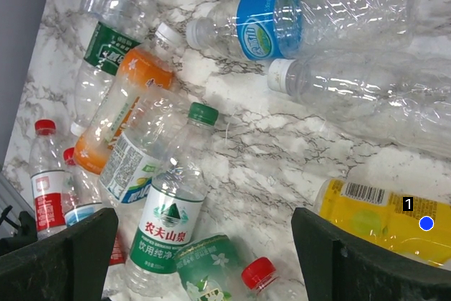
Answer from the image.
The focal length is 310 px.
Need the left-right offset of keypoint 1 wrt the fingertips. Around 0.144 metres right.
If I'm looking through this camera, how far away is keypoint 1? Maybe 0.200 metres.
